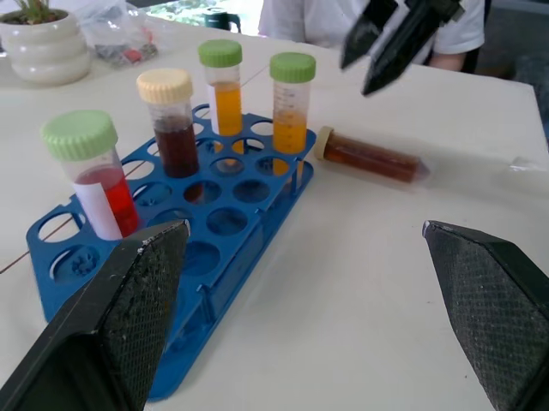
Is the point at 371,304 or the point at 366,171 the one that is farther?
the point at 366,171

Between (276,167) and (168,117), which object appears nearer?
(168,117)

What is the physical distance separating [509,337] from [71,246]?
0.739 feet

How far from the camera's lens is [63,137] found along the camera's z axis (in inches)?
6.54

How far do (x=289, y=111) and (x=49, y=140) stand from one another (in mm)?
166

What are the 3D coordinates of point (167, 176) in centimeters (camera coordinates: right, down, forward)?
(-8.2, -2.2, 26.1)

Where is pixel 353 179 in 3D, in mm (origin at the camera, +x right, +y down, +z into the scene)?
(78, -26, 337)

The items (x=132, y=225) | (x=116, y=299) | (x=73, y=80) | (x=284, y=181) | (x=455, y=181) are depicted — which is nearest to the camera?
(x=116, y=299)

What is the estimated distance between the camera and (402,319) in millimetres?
225

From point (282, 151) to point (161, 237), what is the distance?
0.220 meters

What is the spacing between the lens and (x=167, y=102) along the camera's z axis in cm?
21.8

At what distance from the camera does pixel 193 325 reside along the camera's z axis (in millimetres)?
209

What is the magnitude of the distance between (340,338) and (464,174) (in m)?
0.237

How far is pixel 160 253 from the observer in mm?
80

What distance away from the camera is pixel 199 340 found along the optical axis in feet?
0.680

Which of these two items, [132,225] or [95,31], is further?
[95,31]

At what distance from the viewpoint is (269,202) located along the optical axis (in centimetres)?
24.3

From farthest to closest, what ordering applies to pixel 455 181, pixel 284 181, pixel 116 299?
pixel 455 181 → pixel 284 181 → pixel 116 299

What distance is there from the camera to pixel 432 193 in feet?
1.069

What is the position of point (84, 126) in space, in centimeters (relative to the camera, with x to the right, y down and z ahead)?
(-9.8, -4.1, 17.4)

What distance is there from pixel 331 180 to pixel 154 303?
0.276 meters

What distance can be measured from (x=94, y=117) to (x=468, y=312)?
0.620 feet

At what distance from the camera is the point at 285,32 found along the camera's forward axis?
2.954ft
